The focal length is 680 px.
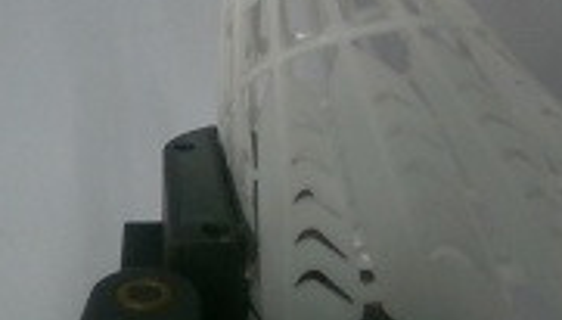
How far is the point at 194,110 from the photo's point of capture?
186 millimetres

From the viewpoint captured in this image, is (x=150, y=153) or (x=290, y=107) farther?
(x=150, y=153)

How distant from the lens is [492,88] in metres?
0.072

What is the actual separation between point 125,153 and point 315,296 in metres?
0.123

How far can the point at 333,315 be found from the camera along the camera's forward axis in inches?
2.85

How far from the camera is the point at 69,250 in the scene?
0.184 m

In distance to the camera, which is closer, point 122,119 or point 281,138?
point 281,138

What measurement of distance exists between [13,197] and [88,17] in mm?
56

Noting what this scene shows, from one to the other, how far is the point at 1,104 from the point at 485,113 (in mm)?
151

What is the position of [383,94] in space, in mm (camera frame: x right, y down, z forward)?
(10, -6, 70)

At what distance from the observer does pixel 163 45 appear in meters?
0.186

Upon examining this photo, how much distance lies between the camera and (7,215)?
0.183 meters

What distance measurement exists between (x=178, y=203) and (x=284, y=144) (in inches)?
0.66

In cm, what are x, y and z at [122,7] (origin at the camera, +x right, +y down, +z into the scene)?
(-4.5, -4.3, 18.5)

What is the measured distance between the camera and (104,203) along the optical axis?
184 mm

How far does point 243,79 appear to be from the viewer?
7.4 cm

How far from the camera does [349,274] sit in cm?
7.2

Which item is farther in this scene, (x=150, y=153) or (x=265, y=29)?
(x=150, y=153)

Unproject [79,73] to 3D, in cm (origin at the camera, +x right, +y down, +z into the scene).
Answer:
(-5.7, -2.5, 18.5)

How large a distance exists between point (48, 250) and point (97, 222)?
0.055 feet
